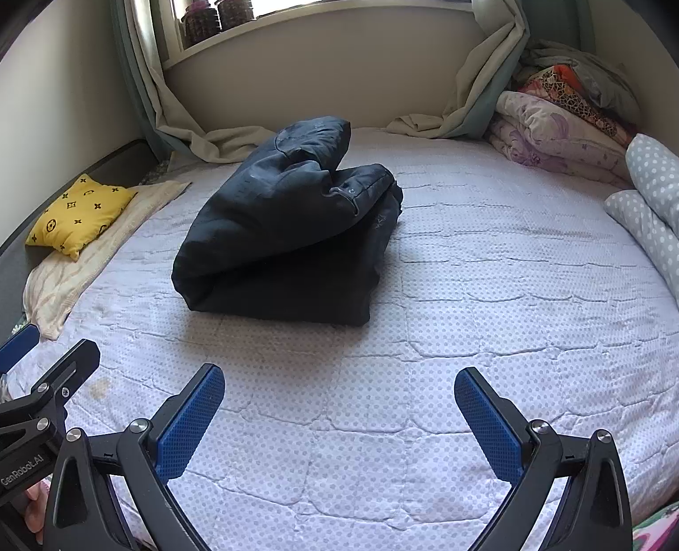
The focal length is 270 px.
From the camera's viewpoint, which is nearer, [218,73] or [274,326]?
[274,326]

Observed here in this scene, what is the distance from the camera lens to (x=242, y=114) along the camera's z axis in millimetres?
927

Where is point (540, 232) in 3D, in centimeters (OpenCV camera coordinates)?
(32.2, -7.4, 34.9)

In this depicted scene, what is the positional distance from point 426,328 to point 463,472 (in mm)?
144

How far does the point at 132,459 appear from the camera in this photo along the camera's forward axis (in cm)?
4.6

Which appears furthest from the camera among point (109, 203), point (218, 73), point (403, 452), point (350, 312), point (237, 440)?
point (218, 73)

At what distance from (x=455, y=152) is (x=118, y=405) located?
0.874 m

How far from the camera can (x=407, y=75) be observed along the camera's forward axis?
2.548 ft

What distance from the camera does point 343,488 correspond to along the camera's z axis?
0.519ft

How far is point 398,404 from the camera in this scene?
0.673 ft

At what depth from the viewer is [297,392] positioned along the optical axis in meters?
0.231

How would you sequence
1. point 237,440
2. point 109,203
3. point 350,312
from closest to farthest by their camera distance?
1. point 237,440
2. point 350,312
3. point 109,203

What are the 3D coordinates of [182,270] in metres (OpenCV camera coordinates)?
(-0.185, -0.008, 0.285)

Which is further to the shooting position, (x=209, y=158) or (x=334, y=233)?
(x=209, y=158)

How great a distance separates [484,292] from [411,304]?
9.0 cm

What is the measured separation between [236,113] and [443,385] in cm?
116.0

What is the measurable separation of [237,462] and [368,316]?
0.187m

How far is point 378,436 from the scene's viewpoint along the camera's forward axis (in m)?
0.187

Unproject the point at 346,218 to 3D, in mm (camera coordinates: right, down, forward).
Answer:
(6, -50, 234)

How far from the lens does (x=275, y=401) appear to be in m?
0.226

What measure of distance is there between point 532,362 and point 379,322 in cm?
16.2

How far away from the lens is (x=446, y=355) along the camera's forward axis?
0.232 meters

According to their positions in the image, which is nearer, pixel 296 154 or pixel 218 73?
pixel 296 154
